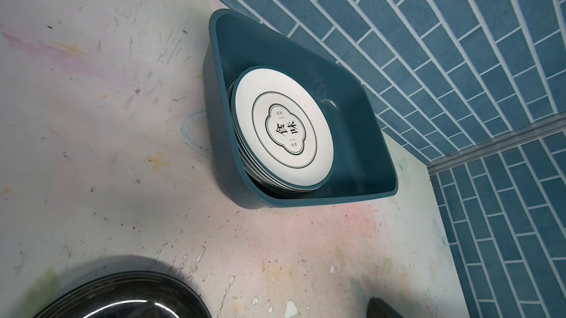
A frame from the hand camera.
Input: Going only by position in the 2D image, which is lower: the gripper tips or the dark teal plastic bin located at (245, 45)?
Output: the gripper tips
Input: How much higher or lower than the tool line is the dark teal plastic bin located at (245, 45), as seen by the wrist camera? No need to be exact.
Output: up 118 millimetres
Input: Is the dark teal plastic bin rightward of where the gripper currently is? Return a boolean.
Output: false
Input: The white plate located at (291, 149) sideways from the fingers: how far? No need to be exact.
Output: right 45 millimetres
